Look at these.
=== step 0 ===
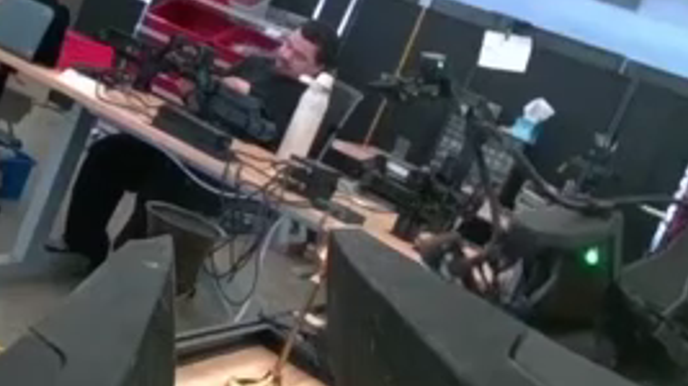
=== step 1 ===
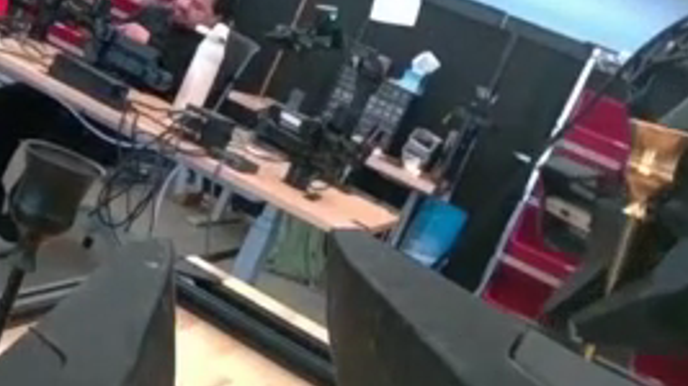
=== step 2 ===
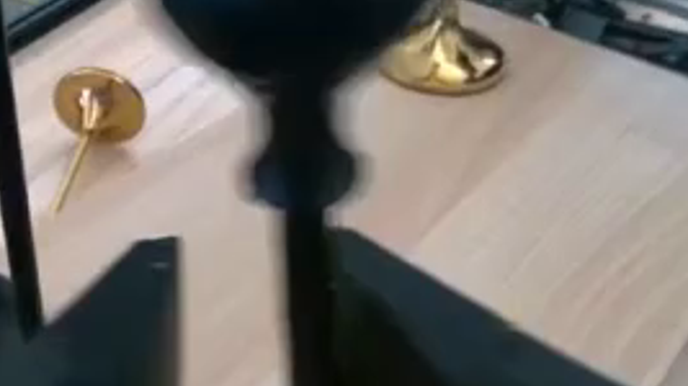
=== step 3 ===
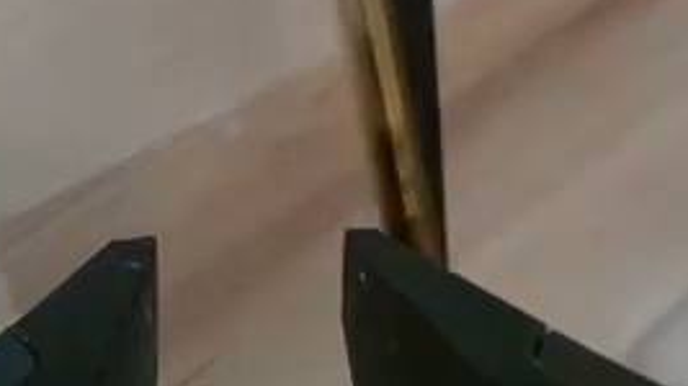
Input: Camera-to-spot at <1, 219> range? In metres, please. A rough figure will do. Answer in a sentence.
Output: By my estimate, the spot at <1, 219> is 0.1 m from the camera.
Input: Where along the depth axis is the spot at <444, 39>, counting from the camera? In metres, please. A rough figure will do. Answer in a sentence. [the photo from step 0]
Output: The distance from the camera to the spot at <444, 39> is 5.3 m.
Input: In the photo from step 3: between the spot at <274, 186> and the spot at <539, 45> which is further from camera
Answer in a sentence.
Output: Comparing how far the spot at <274, 186> and the spot at <539, 45> are from the camera, the farther is the spot at <539, 45>.
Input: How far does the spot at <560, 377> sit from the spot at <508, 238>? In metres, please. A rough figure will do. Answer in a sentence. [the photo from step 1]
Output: The spot at <508, 238> and the spot at <560, 377> sit about 5.0 m from each other.
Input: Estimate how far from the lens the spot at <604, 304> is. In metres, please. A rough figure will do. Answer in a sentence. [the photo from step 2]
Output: The spot at <604, 304> lies at roughly 0.3 m from the camera.
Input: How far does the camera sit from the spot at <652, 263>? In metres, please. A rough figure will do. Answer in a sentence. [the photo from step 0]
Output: By my estimate, the spot at <652, 263> is 0.7 m from the camera.
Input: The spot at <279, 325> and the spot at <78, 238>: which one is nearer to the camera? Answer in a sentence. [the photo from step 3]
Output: Depth-wise, of the spot at <279, 325> and the spot at <78, 238>, the nearer is the spot at <78, 238>.
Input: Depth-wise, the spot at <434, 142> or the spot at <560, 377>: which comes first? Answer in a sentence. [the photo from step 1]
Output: From the camera's viewpoint, the closer of the spot at <434, 142> and the spot at <560, 377> is the spot at <560, 377>.
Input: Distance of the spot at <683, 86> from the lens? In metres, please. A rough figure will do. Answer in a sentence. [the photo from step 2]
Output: Looking through the camera, the spot at <683, 86> is about 0.5 m away.
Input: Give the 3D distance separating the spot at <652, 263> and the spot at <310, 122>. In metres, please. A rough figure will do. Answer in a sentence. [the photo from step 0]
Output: The actual distance between the spot at <652, 263> and the spot at <310, 122> is close to 2.1 m.
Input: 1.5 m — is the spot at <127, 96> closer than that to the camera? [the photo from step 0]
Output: no
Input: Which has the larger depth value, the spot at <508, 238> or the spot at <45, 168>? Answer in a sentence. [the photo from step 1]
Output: Of the spot at <508, 238> and the spot at <45, 168>, the more remote from the camera is the spot at <508, 238>.
